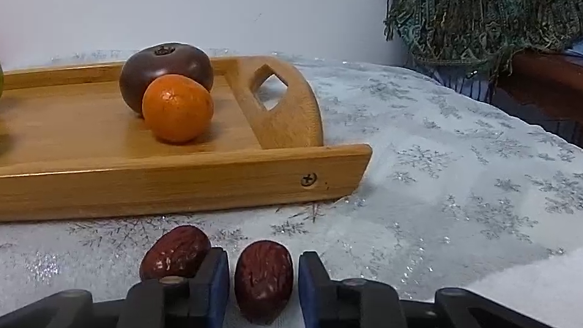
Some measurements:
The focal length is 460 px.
The direct distance between the tray at pixel 96,169 and the small orange fruit at pixel 178,105 works out to 8 cm.
Of the small orange fruit at pixel 178,105 and the tray at pixel 96,169, the more remote from the camera is the small orange fruit.
The span of the small orange fruit at pixel 178,105 from edge to edge is 4 cm.
